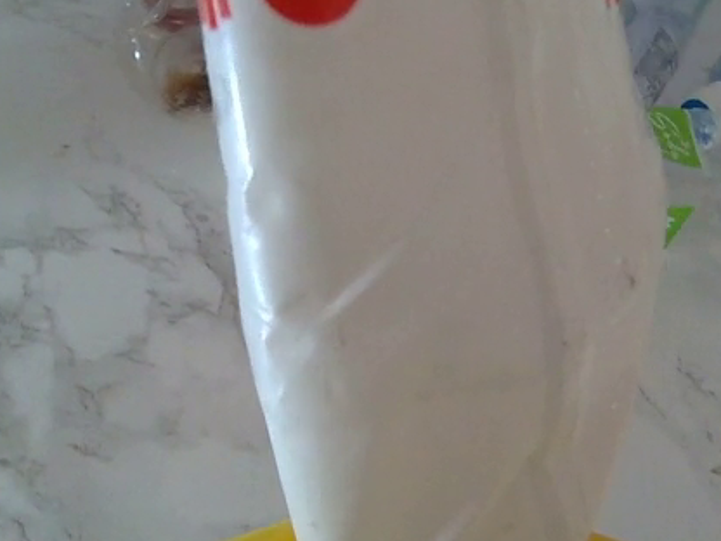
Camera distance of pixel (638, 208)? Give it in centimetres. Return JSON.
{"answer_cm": 6.1}

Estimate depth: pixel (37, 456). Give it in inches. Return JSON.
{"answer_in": 10.3}

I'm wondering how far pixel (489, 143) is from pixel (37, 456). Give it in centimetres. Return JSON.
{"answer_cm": 25.6}

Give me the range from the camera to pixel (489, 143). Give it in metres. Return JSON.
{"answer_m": 0.054}

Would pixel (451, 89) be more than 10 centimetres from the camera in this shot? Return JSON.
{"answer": false}

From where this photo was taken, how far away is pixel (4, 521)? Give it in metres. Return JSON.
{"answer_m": 0.249}

